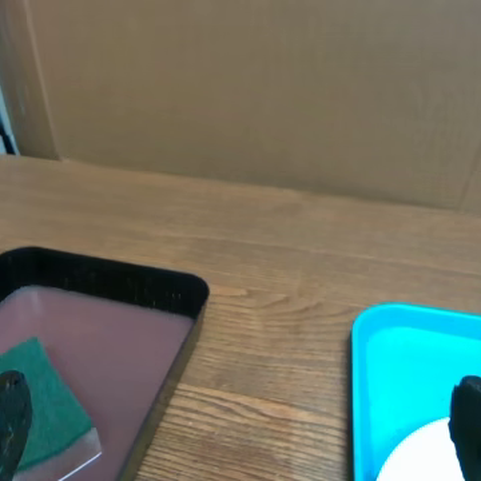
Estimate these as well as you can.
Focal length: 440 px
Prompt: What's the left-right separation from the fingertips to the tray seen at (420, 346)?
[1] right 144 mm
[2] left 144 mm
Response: 1

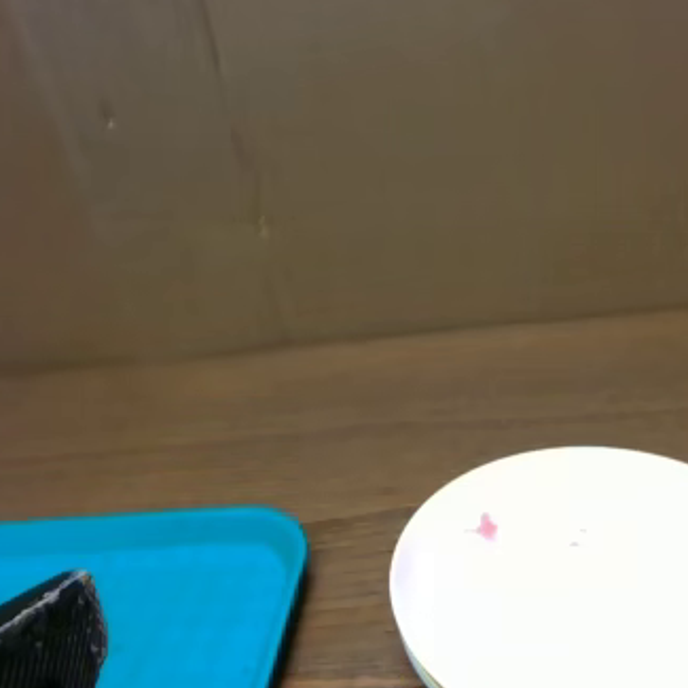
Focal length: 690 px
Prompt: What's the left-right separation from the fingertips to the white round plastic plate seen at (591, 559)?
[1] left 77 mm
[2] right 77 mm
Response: 2

